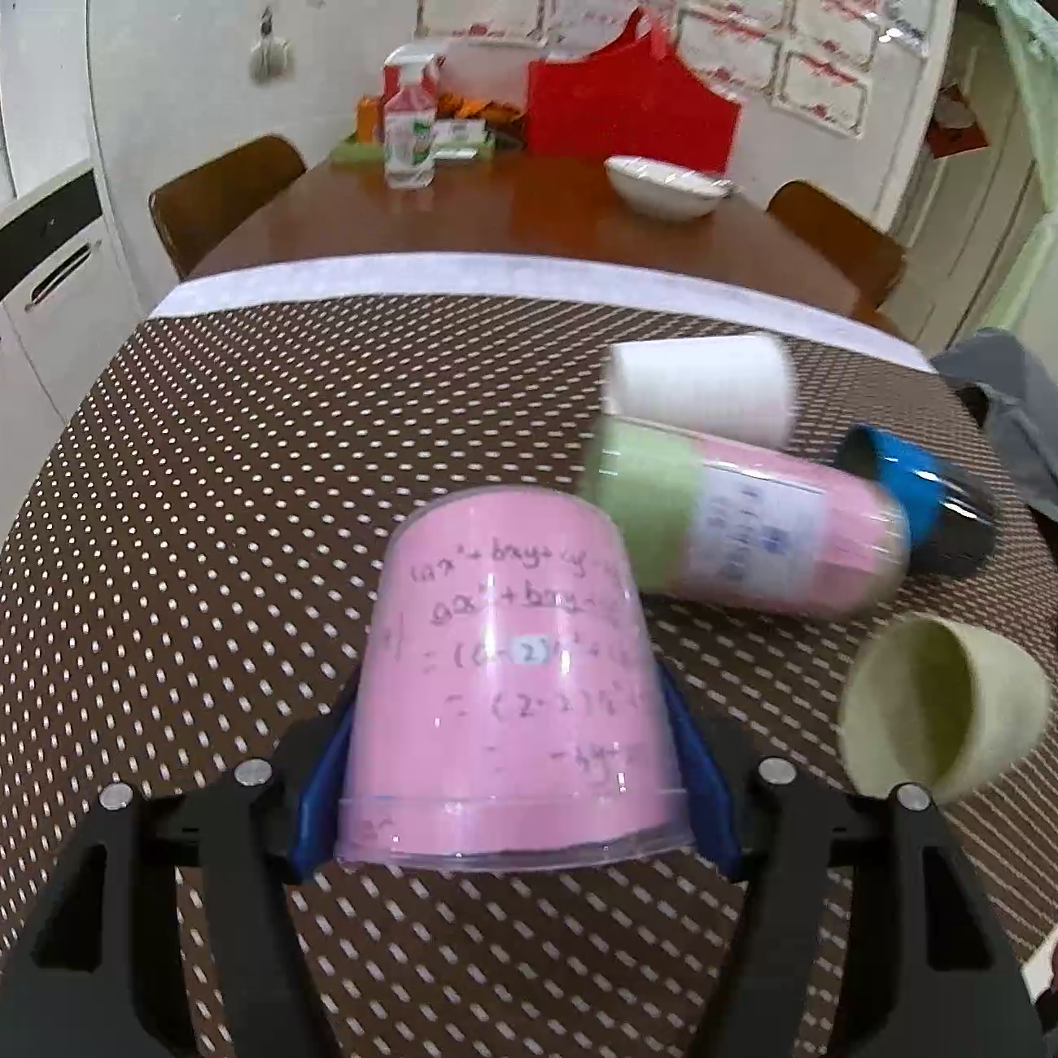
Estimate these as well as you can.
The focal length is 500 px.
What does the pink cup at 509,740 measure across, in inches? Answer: I'd estimate 2.1 inches.
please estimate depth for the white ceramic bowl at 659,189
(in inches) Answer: Looks like 19.2 inches.
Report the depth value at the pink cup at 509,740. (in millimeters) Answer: Roughly 70 millimeters.
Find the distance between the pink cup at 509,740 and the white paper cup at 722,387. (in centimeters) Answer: About 20.5 centimeters.
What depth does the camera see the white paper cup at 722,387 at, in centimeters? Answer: Maybe 21.6 centimeters.
